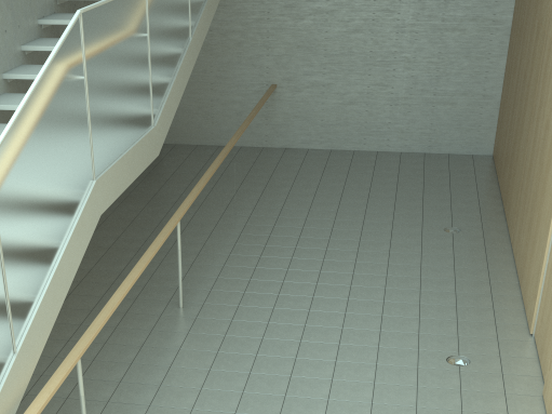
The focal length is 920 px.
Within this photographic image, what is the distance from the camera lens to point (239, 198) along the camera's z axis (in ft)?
37.8

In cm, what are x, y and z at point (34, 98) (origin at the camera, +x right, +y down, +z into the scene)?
(-131, -57, 518)

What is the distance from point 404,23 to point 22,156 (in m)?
8.90

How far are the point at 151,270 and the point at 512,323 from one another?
11.4 ft

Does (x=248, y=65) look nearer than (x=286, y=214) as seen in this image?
No

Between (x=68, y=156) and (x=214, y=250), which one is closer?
(x=68, y=156)

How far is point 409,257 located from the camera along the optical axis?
379 inches

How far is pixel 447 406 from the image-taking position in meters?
6.69

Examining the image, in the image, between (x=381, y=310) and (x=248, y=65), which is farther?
(x=248, y=65)

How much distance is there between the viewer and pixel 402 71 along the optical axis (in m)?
13.3

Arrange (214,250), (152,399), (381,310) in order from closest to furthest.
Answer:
(152,399) < (381,310) < (214,250)

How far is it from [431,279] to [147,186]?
4.37 metres

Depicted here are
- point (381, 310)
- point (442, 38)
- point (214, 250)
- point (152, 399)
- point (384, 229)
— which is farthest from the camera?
point (442, 38)

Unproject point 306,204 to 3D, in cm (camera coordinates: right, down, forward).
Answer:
(35, 0, 1130)

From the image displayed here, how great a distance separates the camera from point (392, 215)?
35.9ft

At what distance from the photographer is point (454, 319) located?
8.19 meters

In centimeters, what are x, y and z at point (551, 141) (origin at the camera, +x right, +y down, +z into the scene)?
(226, -49, 816)

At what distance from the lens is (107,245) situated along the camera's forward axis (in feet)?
32.5

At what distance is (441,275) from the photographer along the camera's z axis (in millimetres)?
9189

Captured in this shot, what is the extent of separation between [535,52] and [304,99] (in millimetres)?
4150

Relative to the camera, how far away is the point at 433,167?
508 inches

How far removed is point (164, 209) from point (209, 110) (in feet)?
10.0

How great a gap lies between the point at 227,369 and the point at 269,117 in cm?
698
